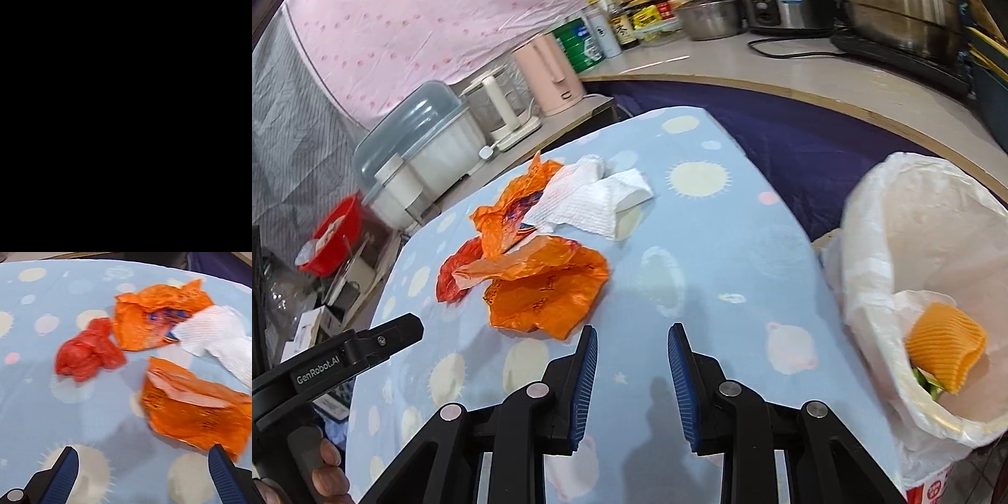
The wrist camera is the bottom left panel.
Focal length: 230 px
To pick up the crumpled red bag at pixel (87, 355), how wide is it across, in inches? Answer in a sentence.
Measured across, the crumpled red bag at pixel (87, 355) comes to 2.6 in.
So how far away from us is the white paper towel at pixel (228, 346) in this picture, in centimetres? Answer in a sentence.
The estimated depth of the white paper towel at pixel (228, 346) from the camera is 27.1 cm.
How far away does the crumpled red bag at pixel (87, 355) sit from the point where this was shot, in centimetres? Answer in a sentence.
The depth of the crumpled red bag at pixel (87, 355) is 22.2 cm.
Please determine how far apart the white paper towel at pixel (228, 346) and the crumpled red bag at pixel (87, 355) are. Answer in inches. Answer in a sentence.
The crumpled red bag at pixel (87, 355) lies at a distance from the white paper towel at pixel (228, 346) of about 6.7 in.
